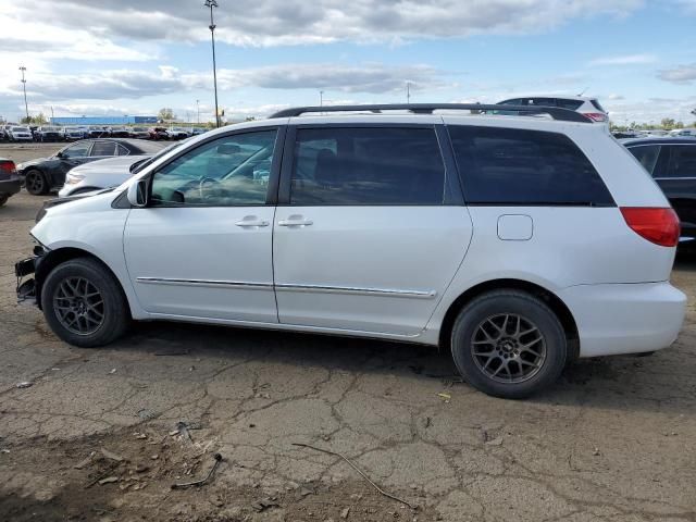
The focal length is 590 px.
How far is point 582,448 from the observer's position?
131 inches

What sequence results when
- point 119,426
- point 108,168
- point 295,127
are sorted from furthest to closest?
point 108,168, point 295,127, point 119,426

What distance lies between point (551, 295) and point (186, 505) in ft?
8.12

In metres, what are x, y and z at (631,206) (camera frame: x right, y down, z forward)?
(1.73, -0.34, 3.64)

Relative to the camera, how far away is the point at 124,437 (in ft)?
11.2

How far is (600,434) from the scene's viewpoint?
3.50 m

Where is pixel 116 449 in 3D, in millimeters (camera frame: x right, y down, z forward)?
(-1284, 1048, 3303)

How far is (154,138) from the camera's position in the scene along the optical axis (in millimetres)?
54969

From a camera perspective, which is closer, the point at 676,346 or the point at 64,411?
the point at 64,411

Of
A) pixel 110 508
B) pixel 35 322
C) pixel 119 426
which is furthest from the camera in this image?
pixel 35 322

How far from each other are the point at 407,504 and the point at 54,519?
1.63 metres

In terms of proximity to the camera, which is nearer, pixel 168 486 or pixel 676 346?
pixel 168 486

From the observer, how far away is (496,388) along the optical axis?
3910mm

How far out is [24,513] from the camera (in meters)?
2.75

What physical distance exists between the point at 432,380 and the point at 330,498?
1.57m

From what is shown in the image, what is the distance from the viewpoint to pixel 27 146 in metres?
50.1

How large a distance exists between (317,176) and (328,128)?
35 centimetres

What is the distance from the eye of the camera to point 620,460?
3.22 m

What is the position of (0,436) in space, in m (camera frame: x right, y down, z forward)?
(-2.00, 1.01, 3.43)

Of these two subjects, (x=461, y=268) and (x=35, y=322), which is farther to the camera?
(x=35, y=322)

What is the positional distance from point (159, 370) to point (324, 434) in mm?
1571

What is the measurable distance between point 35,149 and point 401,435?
45452 mm

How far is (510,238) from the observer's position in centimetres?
371
